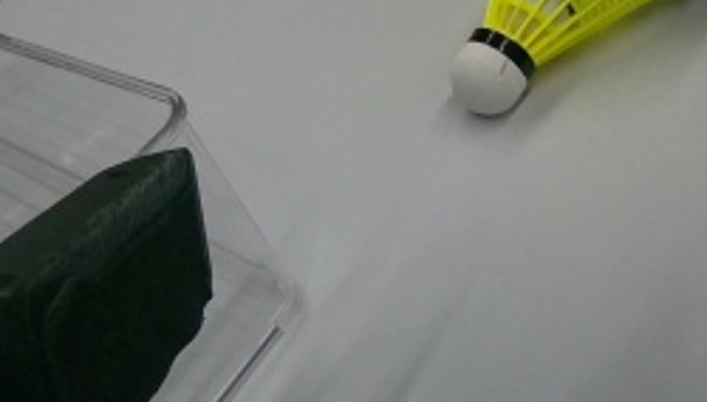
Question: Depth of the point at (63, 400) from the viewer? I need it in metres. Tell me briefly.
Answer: The point at (63, 400) is at a depth of 0.068 metres.

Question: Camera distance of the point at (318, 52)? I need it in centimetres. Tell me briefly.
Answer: Relative to the camera, the point at (318, 52) sits at a depth of 27.7 centimetres.

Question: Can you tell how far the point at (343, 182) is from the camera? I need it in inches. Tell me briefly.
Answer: From where the picture was taken, the point at (343, 182) is about 8.6 inches away.

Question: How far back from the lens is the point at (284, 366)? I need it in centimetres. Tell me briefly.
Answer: Measured from the camera, the point at (284, 366) is 17.6 centimetres away.

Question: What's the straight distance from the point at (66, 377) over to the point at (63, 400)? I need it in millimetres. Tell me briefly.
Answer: The Euclidean distance from the point at (66, 377) to the point at (63, 400) measures 2 millimetres.

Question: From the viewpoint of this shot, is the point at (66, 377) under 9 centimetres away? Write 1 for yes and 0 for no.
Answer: 1

